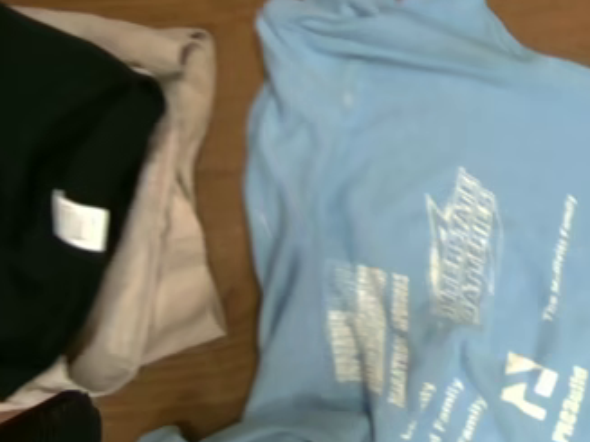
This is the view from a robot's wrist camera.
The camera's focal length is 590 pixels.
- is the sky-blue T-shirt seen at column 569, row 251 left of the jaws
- nope
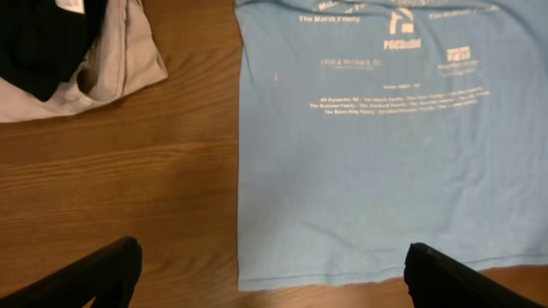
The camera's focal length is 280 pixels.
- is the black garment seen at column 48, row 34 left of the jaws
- yep
